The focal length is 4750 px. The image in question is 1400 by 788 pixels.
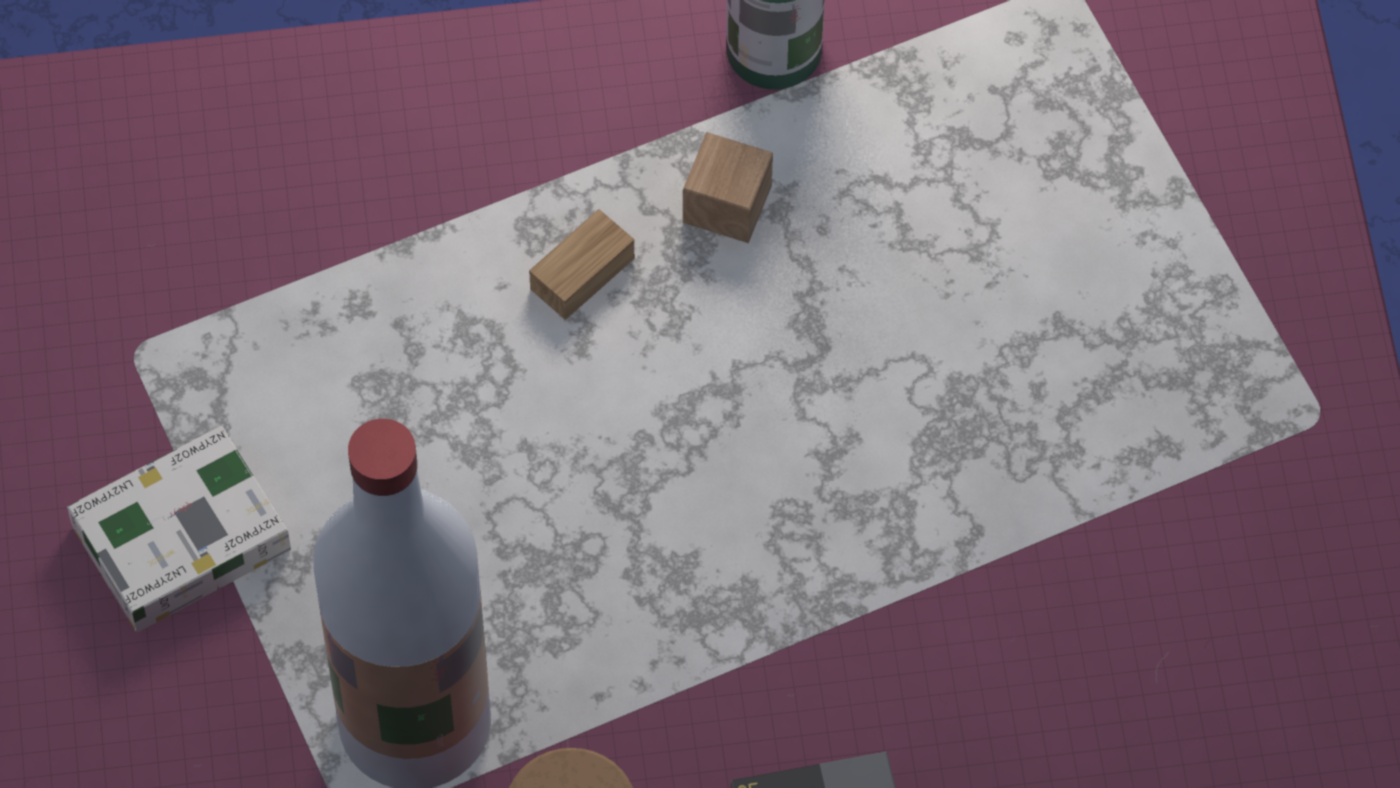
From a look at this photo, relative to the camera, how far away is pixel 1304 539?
240.8cm

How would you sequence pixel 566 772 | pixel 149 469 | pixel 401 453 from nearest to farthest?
pixel 401 453
pixel 566 772
pixel 149 469

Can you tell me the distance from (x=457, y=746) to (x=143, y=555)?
0.19m

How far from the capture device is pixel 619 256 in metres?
2.46

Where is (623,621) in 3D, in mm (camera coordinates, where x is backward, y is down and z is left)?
(-2385, 114, 38)

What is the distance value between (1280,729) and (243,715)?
515 mm

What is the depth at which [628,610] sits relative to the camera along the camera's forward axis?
2.39 m

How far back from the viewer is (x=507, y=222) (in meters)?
2.49

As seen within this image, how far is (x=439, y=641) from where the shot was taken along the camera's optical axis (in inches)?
86.55

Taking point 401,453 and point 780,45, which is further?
point 780,45

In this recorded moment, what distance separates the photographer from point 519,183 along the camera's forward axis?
2501 millimetres

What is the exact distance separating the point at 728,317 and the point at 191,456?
28.8 cm

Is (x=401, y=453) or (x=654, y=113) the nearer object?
(x=401, y=453)

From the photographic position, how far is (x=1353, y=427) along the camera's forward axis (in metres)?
2.44

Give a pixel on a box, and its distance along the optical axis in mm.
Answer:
[179, 528], 2380 mm

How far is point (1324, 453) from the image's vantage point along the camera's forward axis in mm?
2430

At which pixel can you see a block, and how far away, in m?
(582,264), 2.454 m

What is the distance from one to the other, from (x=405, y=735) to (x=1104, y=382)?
42.3 cm

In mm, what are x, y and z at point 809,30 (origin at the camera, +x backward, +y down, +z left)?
(-2487, -190, -57)
